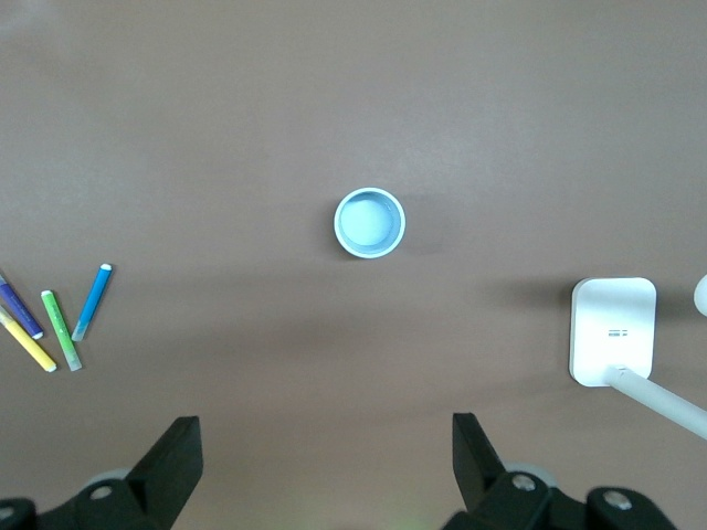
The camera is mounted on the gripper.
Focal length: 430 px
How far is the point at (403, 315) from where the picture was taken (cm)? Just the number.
65.8
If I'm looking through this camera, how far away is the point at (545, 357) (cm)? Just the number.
66.1
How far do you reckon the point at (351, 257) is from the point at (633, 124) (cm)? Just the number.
45.1
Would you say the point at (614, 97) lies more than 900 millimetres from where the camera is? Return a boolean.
False
